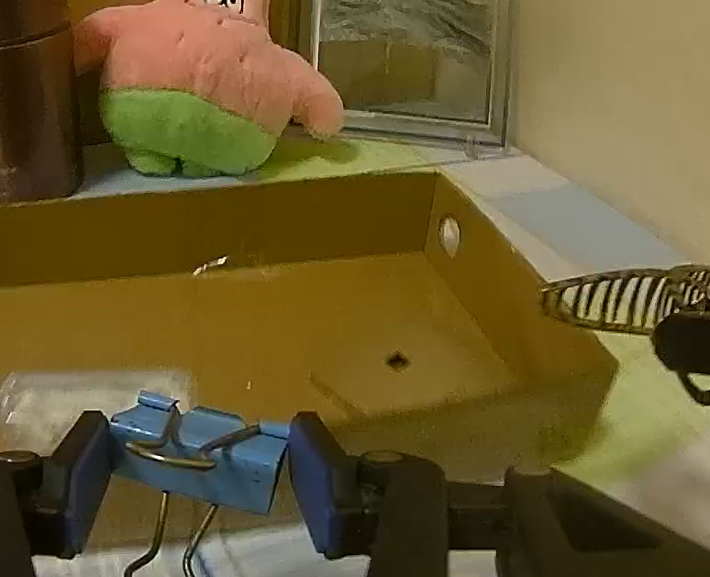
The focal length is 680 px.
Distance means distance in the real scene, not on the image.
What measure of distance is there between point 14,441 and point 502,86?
56.1cm

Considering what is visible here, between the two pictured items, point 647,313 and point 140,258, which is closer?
point 647,313

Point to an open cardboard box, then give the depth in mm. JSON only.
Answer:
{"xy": [534, 411], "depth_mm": 300}

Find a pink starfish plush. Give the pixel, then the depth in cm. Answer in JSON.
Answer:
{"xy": [213, 61], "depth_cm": 49.3}

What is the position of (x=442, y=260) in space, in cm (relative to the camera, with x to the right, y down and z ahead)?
(6.1, -1.9, 47.3)

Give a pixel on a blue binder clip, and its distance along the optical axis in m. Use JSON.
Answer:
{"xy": [198, 456], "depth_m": 0.139}

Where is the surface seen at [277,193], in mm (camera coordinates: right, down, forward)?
(-49, -61, 433)

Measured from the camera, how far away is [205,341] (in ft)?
1.265

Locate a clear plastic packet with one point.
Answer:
[93, 396]

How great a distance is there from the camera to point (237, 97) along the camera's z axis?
51.1cm

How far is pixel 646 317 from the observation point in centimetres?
22.8

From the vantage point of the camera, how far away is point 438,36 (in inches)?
25.10

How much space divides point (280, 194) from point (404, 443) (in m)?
0.211

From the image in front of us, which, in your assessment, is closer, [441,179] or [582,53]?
[441,179]

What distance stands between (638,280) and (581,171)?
43.1cm

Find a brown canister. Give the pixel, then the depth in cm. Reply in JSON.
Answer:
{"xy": [5, 80], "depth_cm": 43.4}

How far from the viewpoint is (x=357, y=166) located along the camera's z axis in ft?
1.998

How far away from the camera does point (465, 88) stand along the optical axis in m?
0.653

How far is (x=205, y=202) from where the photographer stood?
16.47 inches

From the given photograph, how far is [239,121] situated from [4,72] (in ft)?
0.612

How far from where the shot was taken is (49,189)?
19.63 inches

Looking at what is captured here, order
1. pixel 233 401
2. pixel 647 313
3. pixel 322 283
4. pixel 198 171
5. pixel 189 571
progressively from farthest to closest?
pixel 198 171 → pixel 322 283 → pixel 233 401 → pixel 189 571 → pixel 647 313
